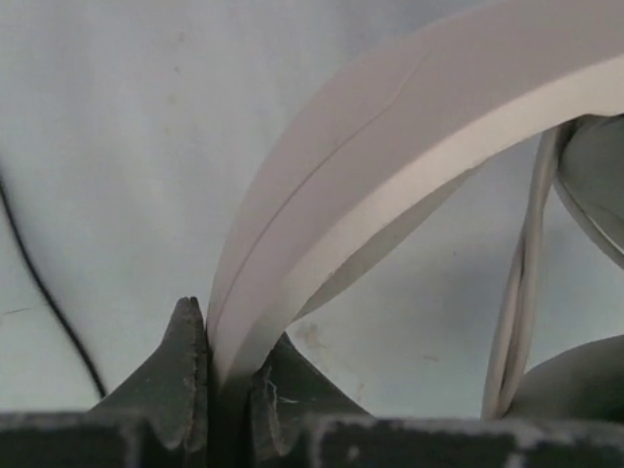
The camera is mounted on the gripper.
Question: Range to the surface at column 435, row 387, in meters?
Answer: 0.263 m

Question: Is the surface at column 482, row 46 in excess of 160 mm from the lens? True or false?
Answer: false

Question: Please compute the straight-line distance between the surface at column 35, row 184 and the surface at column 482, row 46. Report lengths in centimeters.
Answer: 21.9 cm

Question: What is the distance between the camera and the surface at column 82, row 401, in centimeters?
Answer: 23.7 cm

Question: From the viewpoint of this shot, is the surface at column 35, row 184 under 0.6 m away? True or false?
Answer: true

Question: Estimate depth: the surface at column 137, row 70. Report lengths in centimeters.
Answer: 26.5 cm

